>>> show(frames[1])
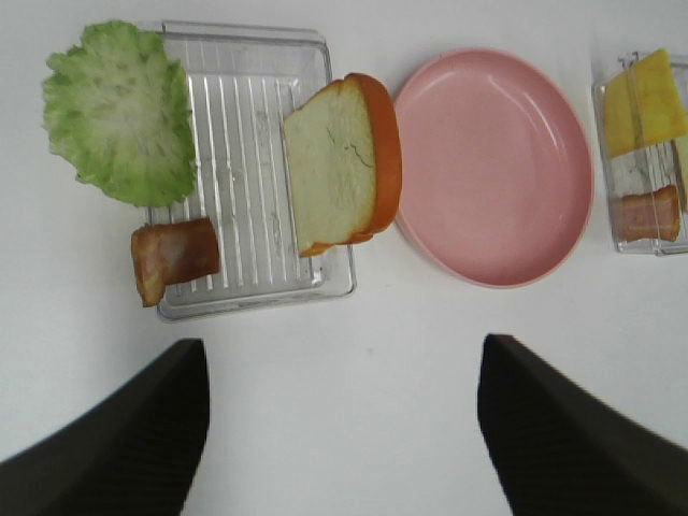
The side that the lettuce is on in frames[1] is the left.
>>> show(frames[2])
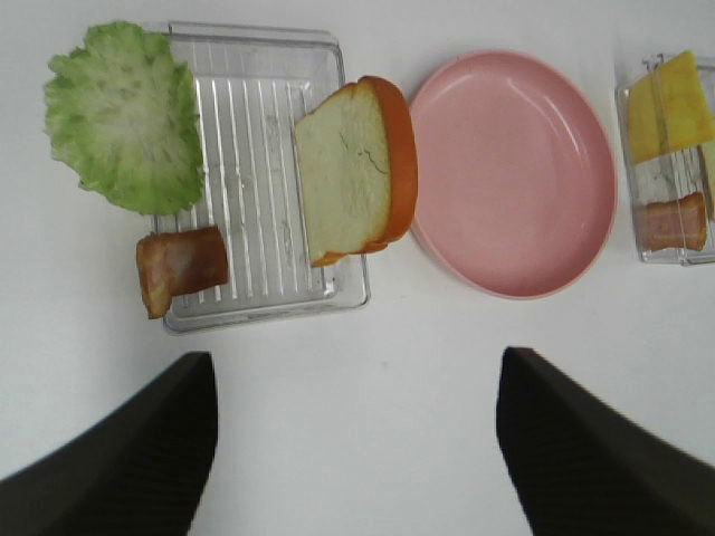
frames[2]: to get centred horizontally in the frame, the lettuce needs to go right.
